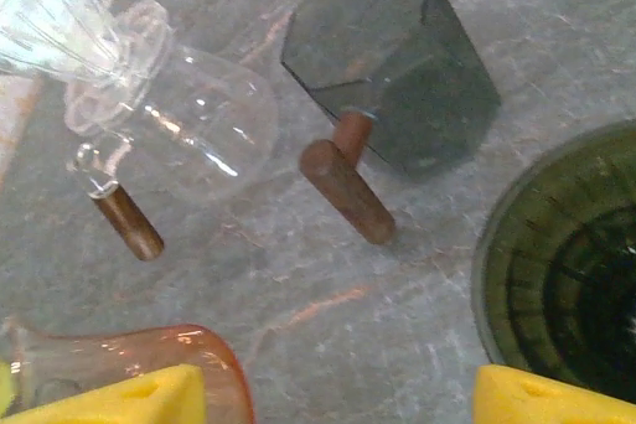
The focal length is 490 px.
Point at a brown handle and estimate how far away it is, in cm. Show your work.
Pixel: (129, 222)
Opposite edges: (108, 195), (156, 257)
Size in the image = sqrt((156 - 108)**2 + (257 - 195)**2) = 78 px
Actual size ~ 5.6 cm
Distance from the camera = focal length * actual size / size in the image = 490 * 5.6 / 78 = 35.2 cm
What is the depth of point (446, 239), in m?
0.267
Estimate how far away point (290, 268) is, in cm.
31.9
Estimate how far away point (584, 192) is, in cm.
17.2
